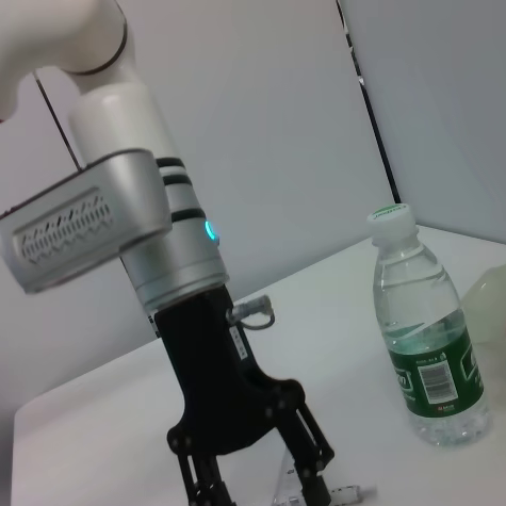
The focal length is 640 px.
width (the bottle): 5.8 cm.
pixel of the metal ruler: Not in view.
